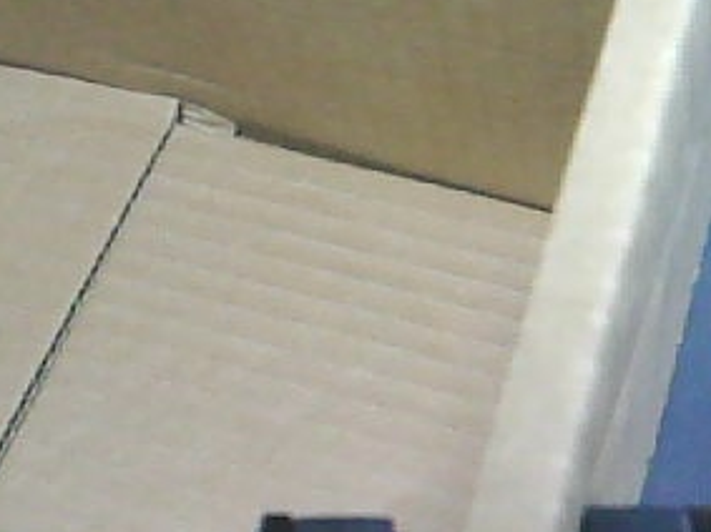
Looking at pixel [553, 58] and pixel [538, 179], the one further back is pixel [538, 179].
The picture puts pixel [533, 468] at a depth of 9.7 centimeters.
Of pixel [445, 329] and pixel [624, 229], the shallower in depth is pixel [624, 229].
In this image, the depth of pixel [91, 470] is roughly 31.8 centimeters.
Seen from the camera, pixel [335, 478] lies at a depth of 30.4 centimeters.
